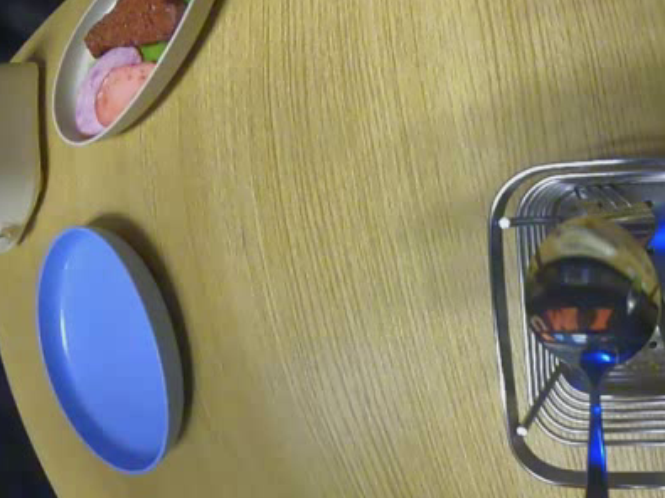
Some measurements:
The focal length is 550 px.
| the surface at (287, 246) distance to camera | 31.9 centimetres |
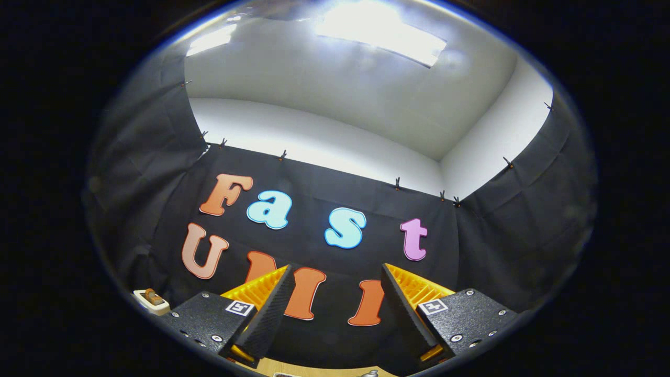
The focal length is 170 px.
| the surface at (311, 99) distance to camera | 135.2 centimetres |
